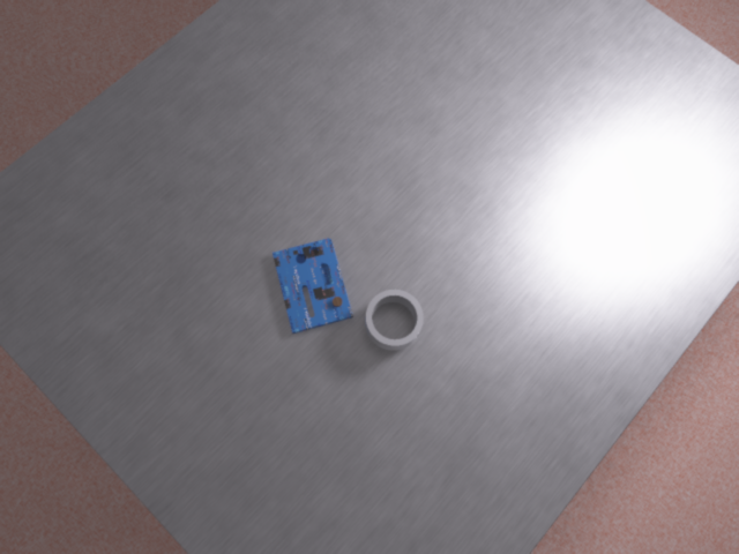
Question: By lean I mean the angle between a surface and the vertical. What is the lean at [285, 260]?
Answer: Approximately 90°

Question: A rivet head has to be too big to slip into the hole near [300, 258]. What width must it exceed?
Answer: Approximately 19 millimetres

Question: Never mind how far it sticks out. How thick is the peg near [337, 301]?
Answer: Approximately 17 millimetres

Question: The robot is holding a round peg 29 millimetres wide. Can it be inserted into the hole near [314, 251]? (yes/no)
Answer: No

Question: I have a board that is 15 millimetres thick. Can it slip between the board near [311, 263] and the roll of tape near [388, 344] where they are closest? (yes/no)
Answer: Yes

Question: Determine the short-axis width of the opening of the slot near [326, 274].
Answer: Approximately 16 millimetres

